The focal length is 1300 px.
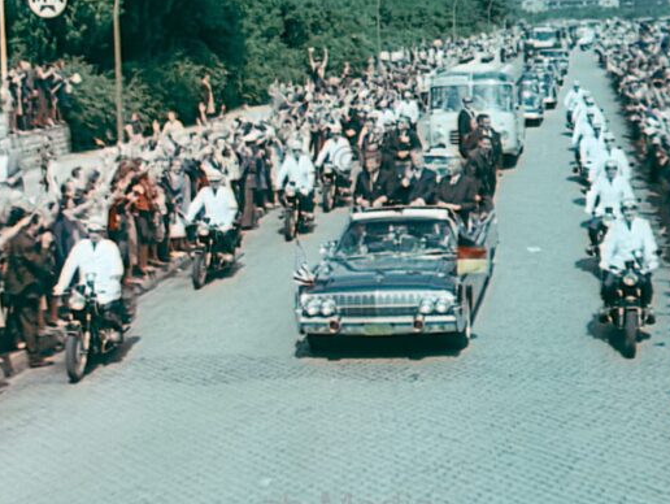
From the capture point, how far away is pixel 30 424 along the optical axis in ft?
40.0

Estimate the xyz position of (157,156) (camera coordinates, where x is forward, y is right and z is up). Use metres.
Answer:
(23.23, -3.16, 1.70)

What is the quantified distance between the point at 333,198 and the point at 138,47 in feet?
65.5

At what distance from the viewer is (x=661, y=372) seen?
13354mm

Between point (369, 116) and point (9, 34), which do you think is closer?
point (369, 116)

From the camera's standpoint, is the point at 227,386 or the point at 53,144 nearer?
the point at 227,386

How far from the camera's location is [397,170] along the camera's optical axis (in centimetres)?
2146

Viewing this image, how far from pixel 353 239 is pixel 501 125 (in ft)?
60.6

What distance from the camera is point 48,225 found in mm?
15547

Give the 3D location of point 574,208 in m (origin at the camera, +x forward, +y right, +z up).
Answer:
(25.85, 4.77, 0.87)

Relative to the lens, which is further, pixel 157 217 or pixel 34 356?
pixel 157 217

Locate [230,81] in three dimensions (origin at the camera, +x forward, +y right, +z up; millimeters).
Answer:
(51979, -4177, 6824)

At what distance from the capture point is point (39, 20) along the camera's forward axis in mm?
40334

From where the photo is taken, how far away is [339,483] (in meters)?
9.89

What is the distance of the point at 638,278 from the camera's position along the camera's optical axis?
14.0 metres

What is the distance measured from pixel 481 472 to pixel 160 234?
11262 mm

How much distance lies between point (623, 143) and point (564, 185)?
31.6 feet

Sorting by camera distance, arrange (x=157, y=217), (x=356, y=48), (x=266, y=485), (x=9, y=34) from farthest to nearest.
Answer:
(x=356, y=48), (x=9, y=34), (x=157, y=217), (x=266, y=485)

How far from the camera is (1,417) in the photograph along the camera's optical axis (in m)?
12.5

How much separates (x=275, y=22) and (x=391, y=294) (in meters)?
48.7

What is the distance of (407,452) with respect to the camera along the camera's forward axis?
34.9 ft

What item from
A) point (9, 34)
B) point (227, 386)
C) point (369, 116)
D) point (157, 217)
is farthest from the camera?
point (9, 34)

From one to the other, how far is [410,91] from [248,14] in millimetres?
12847
